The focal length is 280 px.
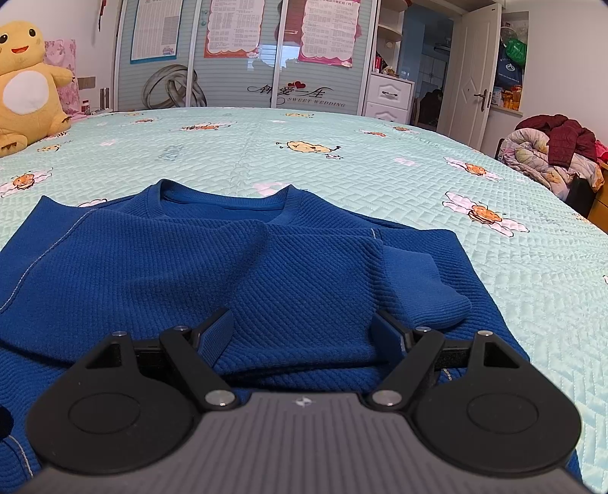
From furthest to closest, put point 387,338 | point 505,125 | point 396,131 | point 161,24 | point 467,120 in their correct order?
point 467,120
point 505,125
point 161,24
point 396,131
point 387,338

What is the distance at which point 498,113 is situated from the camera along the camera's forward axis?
1.902 meters

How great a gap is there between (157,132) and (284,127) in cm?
33.9

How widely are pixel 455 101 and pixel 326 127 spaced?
2.463 metres

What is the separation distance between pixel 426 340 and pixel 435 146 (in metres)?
0.920

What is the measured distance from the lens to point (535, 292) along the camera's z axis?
201 mm

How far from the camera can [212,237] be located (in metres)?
0.194

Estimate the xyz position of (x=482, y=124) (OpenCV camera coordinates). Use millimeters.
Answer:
(1553, -1075, 1962)

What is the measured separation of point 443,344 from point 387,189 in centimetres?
32.5

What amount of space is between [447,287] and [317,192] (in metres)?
0.217

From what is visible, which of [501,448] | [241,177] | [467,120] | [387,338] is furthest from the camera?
[467,120]

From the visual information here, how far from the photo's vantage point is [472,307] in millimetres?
148

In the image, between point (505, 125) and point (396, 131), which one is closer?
point (396, 131)

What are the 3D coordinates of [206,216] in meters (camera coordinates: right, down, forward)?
(-0.087, -0.028, 0.241)

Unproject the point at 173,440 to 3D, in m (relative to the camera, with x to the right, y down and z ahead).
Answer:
(-0.025, 0.036, 0.040)

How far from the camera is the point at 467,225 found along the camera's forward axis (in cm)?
31.3

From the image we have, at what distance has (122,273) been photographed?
0.154 metres

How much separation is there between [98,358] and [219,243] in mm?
131

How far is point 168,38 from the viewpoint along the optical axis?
5.062ft

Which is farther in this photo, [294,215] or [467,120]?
[467,120]

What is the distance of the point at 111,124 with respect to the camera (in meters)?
0.762

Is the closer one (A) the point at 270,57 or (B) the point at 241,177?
(B) the point at 241,177

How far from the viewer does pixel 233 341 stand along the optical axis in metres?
0.125
